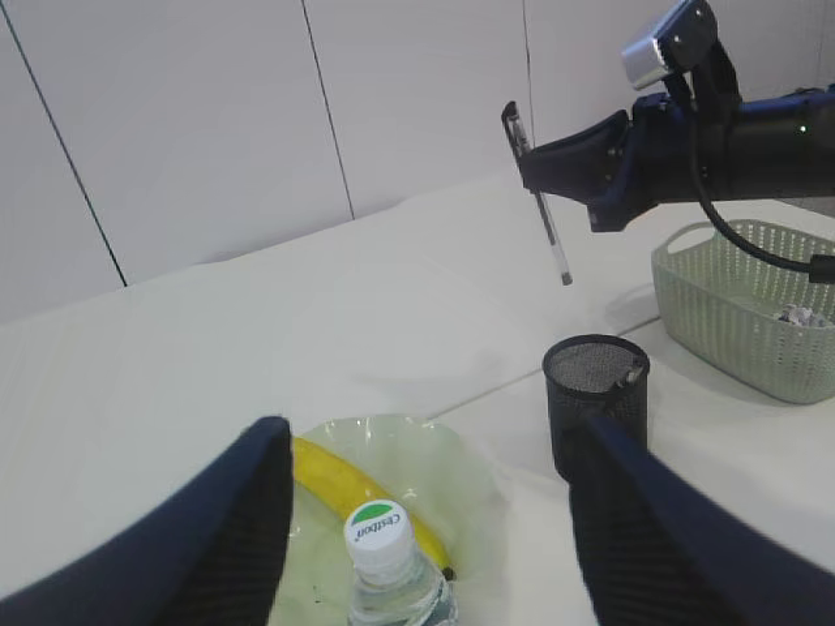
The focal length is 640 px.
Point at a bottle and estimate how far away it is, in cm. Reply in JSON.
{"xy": [401, 590], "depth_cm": 31.5}
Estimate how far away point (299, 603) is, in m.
0.476
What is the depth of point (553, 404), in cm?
51.2
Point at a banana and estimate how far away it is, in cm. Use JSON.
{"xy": [326, 475], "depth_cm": 52.4}
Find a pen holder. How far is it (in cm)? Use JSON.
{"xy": [595, 372], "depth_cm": 51.5}
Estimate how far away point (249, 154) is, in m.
1.020
